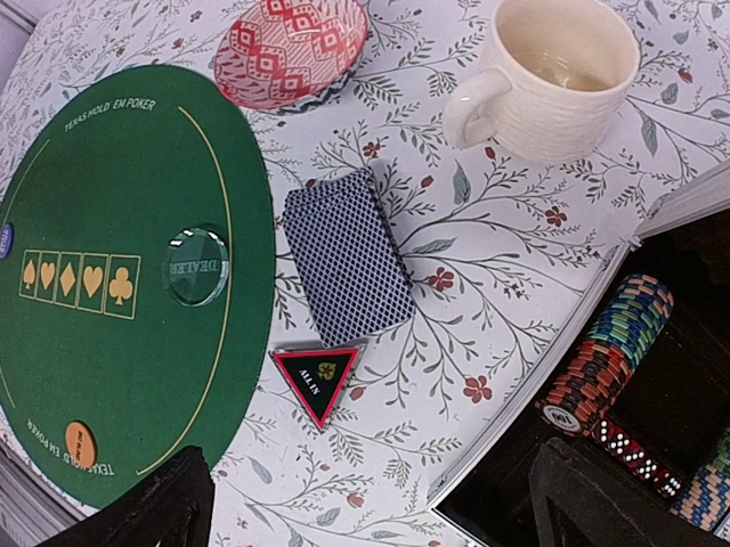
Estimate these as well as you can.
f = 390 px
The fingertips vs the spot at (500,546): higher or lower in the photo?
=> The fingertips are higher in the photo.
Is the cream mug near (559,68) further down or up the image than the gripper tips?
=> The cream mug near (559,68) is further up in the image.
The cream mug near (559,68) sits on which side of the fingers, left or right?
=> Easy: right.
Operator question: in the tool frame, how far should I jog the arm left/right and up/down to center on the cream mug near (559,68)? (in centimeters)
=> It's 14.1 centimeters right and 12.2 centimeters up.
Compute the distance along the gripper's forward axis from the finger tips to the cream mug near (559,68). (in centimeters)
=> 21.4 centimeters in the pointing direction.
